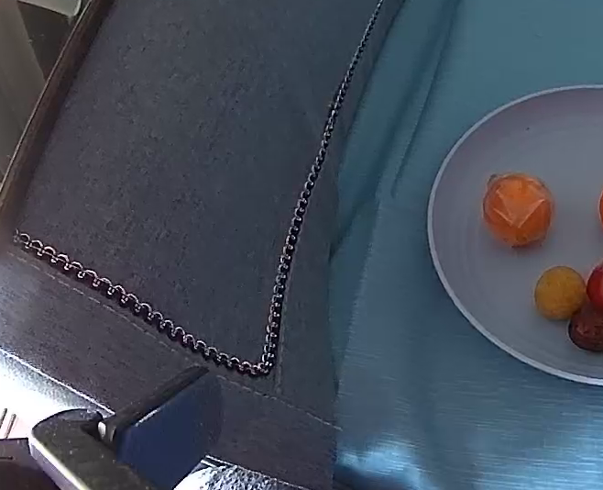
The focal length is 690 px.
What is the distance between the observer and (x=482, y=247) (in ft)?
1.134

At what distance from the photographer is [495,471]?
294mm

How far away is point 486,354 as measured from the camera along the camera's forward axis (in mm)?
319

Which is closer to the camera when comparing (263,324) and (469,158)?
(263,324)

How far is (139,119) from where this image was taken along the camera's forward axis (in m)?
0.279

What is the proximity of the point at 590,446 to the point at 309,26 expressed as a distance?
263mm

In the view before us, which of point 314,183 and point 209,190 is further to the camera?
point 314,183

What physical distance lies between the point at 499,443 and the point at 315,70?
21.9cm

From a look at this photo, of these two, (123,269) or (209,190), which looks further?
(209,190)

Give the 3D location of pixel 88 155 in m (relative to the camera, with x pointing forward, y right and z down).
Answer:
(0.264, -0.087, -0.034)

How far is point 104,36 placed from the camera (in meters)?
0.293

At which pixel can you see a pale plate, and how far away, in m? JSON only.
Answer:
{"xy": [469, 231], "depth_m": 0.350}

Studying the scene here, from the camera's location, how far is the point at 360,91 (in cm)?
43.2

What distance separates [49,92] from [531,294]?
24.6 centimetres

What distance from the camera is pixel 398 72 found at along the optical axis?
0.456 meters

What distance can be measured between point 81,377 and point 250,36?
0.182 metres

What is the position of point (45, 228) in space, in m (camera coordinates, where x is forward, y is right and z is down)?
(0.247, -0.098, -0.005)

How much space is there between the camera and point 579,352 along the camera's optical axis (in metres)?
0.304
